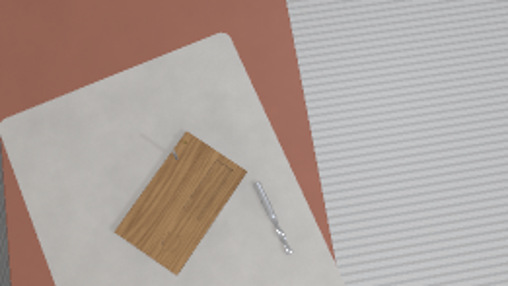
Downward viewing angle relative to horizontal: 78°
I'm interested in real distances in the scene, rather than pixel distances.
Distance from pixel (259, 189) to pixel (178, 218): 0.15 m
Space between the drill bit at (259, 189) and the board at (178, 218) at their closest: 0.02 m
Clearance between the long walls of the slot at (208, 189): 0.04 m
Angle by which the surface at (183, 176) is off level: 0°
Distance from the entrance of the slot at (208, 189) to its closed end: 0.01 m
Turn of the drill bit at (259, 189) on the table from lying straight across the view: 65°
